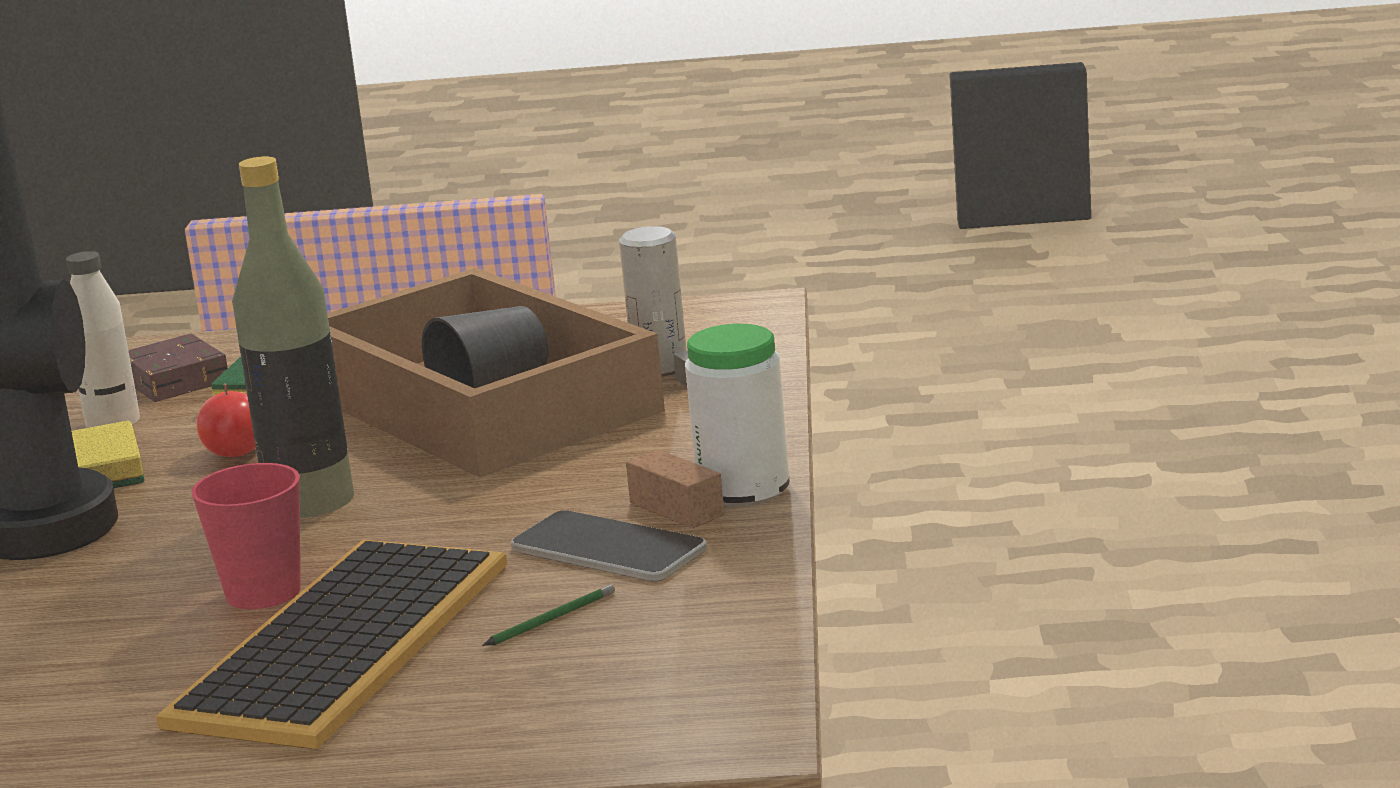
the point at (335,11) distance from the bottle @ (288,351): 10.0 feet
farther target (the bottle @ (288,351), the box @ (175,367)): the box
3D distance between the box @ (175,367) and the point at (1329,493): 6.5 feet
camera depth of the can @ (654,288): 7.6 feet
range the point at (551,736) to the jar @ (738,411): 1.3 feet
